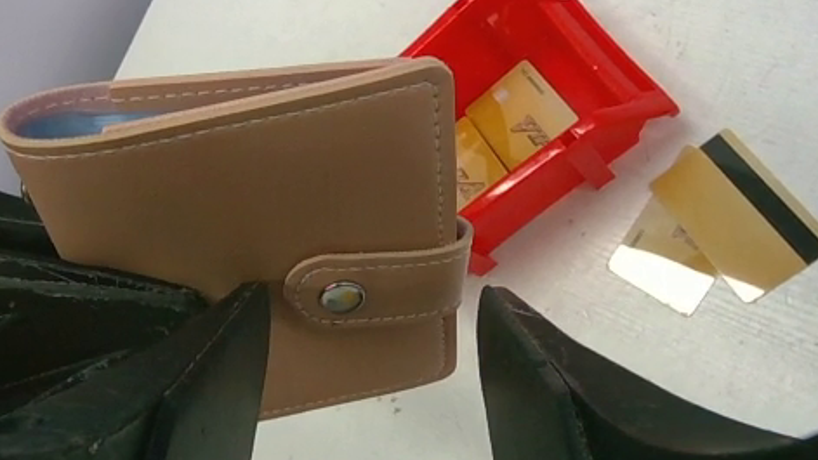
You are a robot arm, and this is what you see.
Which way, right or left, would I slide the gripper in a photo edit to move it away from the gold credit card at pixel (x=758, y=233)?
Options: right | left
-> left
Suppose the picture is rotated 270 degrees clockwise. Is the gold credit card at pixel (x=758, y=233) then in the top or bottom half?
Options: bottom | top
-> top
